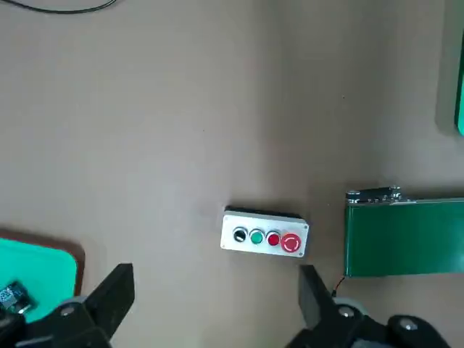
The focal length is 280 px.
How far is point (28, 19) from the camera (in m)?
0.555
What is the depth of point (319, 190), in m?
0.614
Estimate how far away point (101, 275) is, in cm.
64.2
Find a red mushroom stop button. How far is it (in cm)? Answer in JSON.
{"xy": [291, 241], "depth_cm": 54.1}
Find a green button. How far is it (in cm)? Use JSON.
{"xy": [257, 235], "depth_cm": 55.0}
